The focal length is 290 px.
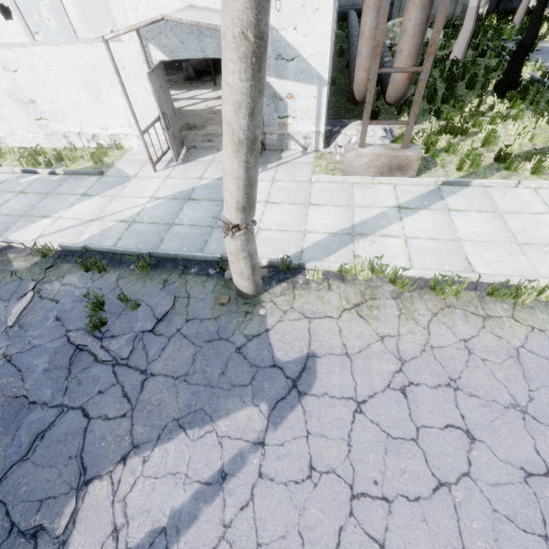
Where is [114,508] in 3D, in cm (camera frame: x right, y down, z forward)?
(-176, 257, 308)

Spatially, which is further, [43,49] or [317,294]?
[43,49]

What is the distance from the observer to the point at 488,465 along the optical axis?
3193 millimetres

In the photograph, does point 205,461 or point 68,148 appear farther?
point 68,148

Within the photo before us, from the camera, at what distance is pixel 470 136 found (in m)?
8.62

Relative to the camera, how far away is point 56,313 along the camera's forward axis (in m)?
4.97

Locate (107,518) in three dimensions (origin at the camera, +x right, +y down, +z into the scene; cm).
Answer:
(-181, 263, 303)

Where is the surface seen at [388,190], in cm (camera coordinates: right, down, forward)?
(271, -199, 694)

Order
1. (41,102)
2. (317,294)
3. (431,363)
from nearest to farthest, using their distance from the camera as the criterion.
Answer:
(431,363) → (317,294) → (41,102)

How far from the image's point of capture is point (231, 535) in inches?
114

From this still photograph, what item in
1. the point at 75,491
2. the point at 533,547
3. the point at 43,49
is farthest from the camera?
the point at 43,49

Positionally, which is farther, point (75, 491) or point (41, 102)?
point (41, 102)

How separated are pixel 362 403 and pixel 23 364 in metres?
5.03

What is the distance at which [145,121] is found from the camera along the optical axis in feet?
28.8

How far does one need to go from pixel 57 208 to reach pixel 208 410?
22.3ft

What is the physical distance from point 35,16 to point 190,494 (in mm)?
19442

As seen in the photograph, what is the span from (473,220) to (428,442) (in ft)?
15.4

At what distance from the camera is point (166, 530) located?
2939 mm

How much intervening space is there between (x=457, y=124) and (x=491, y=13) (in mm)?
20136

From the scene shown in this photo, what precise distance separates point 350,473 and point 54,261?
6459 millimetres

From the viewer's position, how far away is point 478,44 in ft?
48.1

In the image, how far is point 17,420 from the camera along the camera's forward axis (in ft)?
12.3

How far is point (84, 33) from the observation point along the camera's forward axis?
1293 cm
